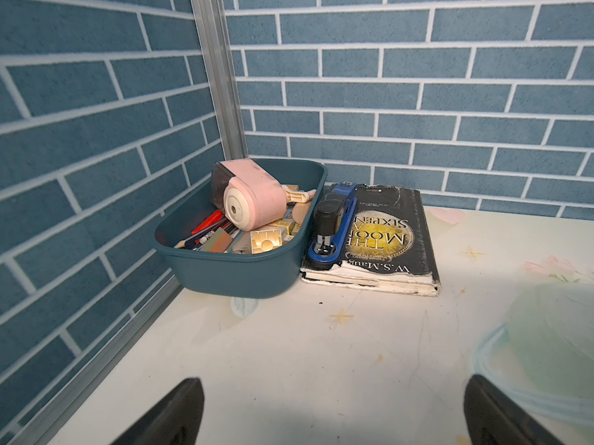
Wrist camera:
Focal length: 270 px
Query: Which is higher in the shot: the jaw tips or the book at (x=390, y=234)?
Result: the book at (x=390, y=234)
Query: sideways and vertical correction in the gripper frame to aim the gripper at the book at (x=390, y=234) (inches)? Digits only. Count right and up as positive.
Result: [2.9, -3.0]
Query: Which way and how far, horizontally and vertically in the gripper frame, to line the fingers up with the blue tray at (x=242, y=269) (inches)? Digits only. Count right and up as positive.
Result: [-3.3, -2.4]
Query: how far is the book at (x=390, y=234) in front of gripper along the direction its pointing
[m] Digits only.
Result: 0.239
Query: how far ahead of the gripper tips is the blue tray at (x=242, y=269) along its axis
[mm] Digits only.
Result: 149
